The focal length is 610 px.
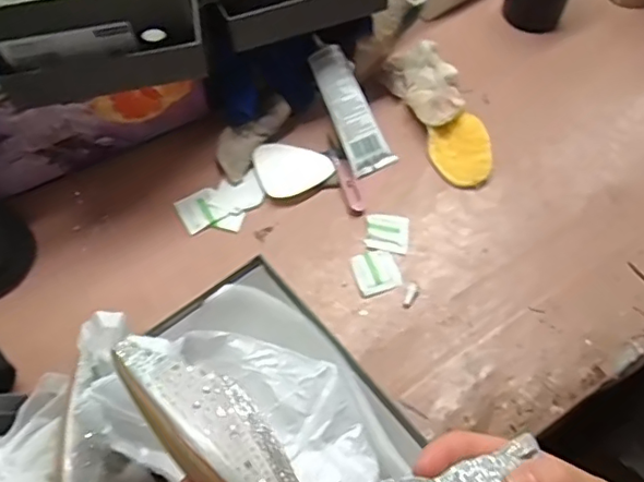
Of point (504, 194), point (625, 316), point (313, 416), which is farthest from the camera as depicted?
point (504, 194)

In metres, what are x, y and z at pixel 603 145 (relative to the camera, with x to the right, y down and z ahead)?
(0.325, -0.110, 0.699)

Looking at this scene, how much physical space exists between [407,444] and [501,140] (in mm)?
379

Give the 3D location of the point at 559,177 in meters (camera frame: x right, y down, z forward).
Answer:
(0.263, -0.071, 0.672)

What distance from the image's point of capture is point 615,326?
1.901 feet

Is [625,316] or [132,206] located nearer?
[625,316]

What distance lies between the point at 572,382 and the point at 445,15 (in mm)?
477

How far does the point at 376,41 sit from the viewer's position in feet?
2.16

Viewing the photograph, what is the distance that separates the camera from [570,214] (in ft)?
2.11

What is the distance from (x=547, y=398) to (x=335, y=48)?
1.331ft

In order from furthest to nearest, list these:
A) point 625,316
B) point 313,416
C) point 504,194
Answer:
point 504,194 → point 625,316 → point 313,416

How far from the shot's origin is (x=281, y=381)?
0.45m

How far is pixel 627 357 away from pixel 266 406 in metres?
0.35

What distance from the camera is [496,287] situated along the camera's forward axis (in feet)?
1.95

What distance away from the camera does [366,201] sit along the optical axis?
64.5 centimetres

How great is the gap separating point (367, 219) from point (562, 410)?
0.838 feet

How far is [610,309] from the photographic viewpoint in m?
0.59

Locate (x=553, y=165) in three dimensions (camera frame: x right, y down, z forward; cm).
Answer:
(26.1, -8.5, 68.1)

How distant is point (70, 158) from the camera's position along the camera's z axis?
629 millimetres

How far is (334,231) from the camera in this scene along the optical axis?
62.9 centimetres

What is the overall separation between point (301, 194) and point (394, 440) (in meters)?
0.28

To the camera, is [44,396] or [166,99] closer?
[44,396]

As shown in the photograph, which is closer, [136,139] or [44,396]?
[44,396]
